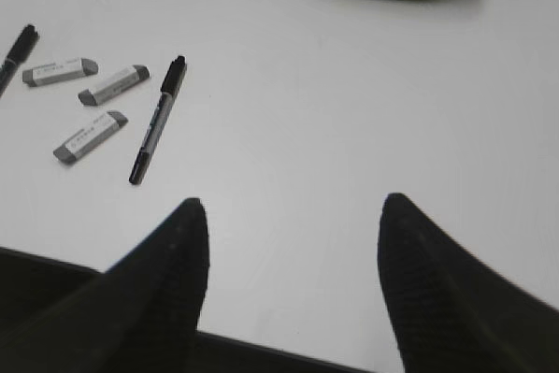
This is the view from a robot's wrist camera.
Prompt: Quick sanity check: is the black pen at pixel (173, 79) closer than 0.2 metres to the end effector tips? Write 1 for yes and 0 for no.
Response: 0

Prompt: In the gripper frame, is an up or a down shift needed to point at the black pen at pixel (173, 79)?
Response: down

